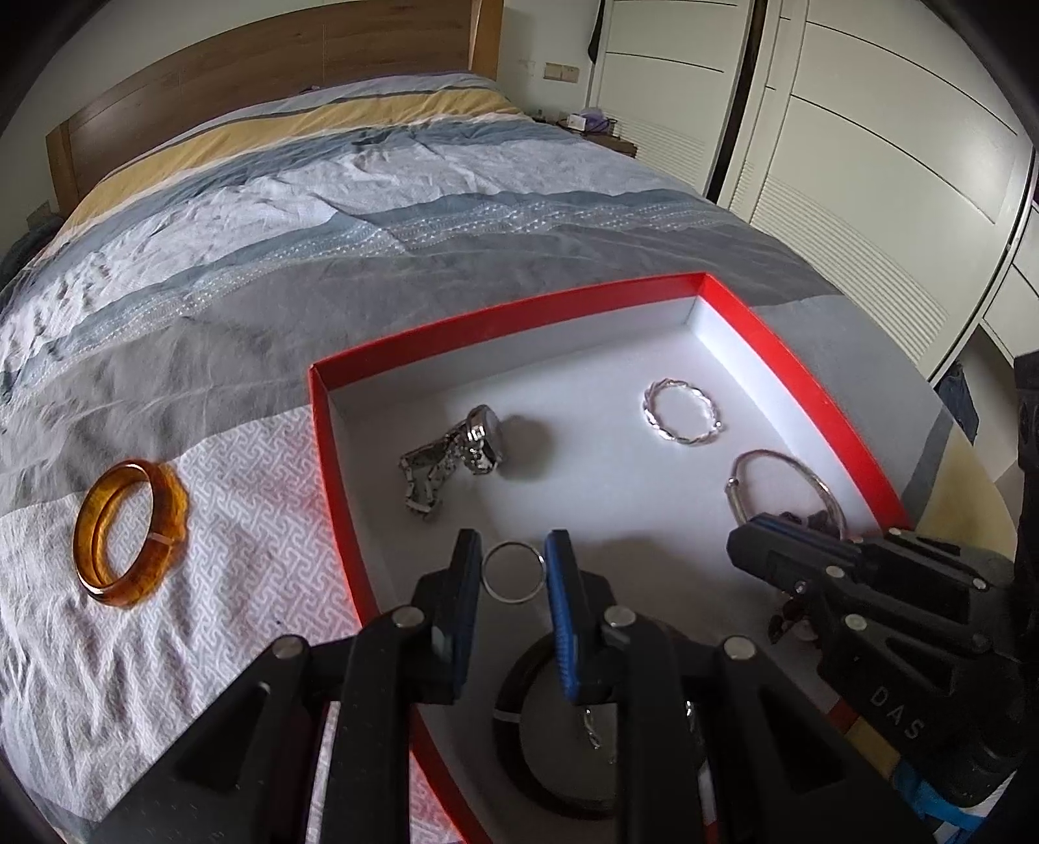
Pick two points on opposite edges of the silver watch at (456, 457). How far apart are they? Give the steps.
Physical size ≈ 4.1 cm
Edges: (406, 491), (499, 429)
Size in pixels = √((499 − 406)² + (491 − 429)²) = 112 px
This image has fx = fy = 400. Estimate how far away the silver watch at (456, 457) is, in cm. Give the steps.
Depth = focal length × physical size ÷ size in pixels = 400 × 4.1 ÷ 112 = 14.6 cm
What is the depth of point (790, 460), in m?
0.17
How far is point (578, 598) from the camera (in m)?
0.09
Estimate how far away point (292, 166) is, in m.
0.48
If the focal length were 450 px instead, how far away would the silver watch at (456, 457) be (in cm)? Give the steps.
Depth = focal length × physical size ÷ size in pixels = 450 × 4.1 ÷ 112 = 16.5 cm
